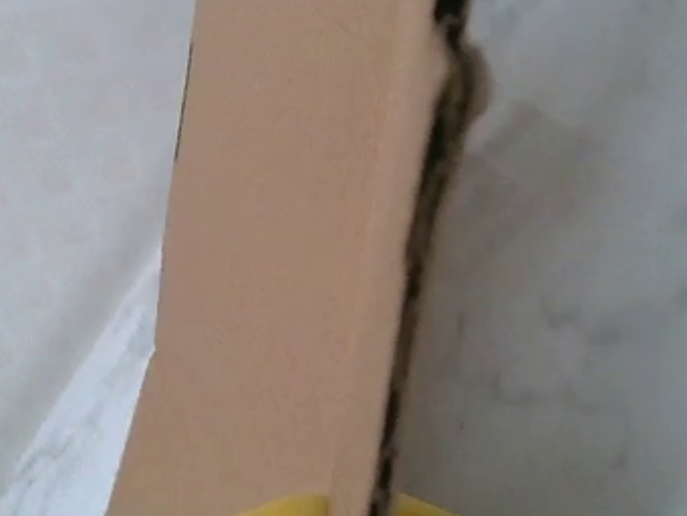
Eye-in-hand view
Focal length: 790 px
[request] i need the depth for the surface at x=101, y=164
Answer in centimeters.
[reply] 59.4cm.
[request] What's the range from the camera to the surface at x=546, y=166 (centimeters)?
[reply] 34.3cm.
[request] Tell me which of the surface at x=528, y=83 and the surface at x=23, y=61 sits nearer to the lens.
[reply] The surface at x=528, y=83.
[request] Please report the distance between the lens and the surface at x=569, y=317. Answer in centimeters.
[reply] 30.1cm.
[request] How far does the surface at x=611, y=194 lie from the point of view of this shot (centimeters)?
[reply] 31.0cm.
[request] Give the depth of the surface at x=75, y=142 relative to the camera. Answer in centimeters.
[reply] 57.8cm.
